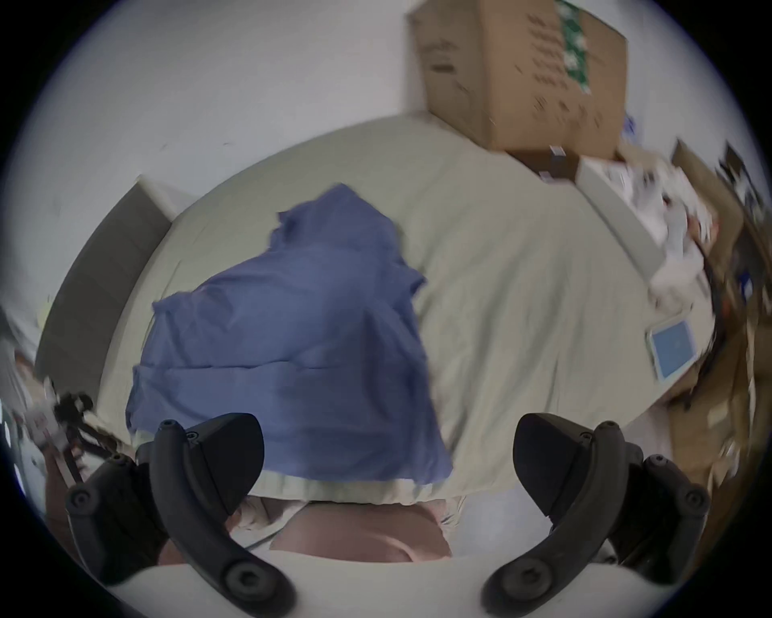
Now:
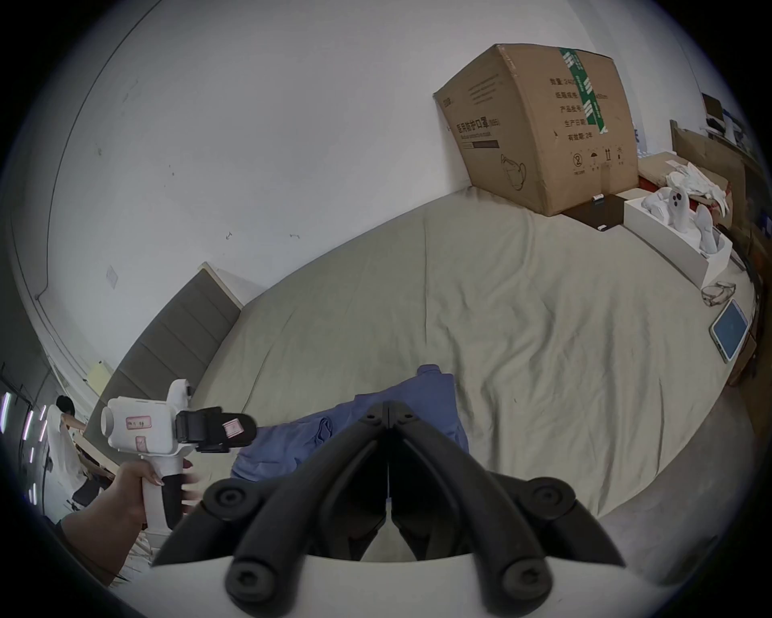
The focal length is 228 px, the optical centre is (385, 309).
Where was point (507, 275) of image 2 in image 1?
[407, 194]
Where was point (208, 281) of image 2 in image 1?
[141, 194]
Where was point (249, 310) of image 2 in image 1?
[178, 221]
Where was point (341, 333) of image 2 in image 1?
[235, 241]
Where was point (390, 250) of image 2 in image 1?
[312, 160]
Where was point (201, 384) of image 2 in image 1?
[129, 300]
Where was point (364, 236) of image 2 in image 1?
[297, 146]
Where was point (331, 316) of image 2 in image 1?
[235, 225]
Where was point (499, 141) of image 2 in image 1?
[455, 66]
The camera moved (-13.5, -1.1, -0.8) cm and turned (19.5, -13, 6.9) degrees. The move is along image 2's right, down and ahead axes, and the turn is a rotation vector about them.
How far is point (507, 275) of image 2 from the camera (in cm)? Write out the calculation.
Same point in image 1: (407, 194)
Lens distortion: too large to triangulate
Depth by eye ≈ 42.4 cm
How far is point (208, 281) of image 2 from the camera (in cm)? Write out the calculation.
Same point in image 1: (141, 194)
Lens distortion: too large to triangulate
Depth by eye ≈ 106.8 cm
